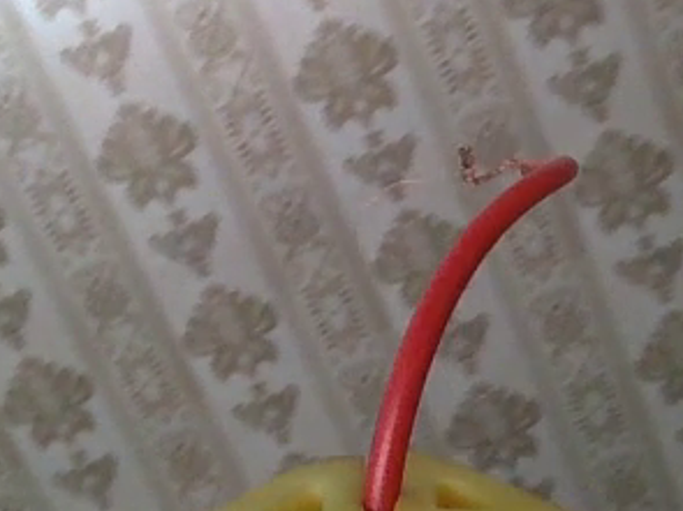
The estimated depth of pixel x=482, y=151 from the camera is 0.585m.
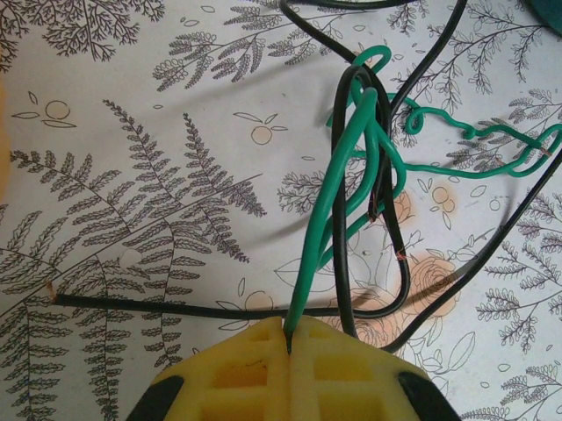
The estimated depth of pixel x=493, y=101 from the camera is 0.178m.
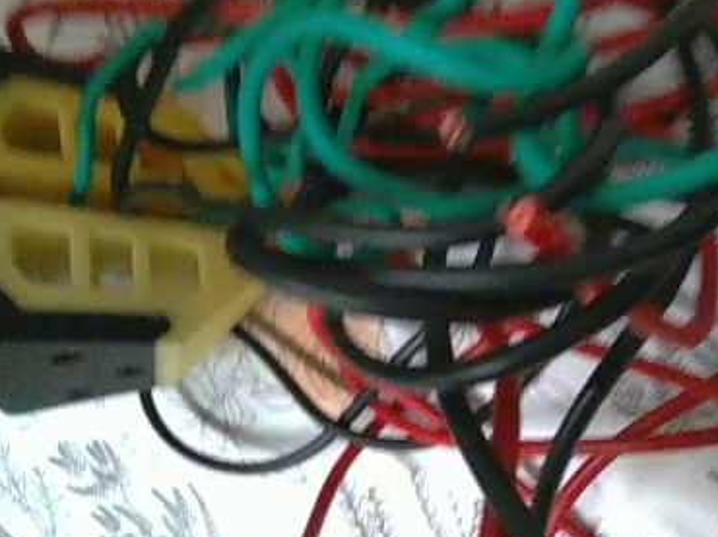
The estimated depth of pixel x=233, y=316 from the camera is 0.160m.
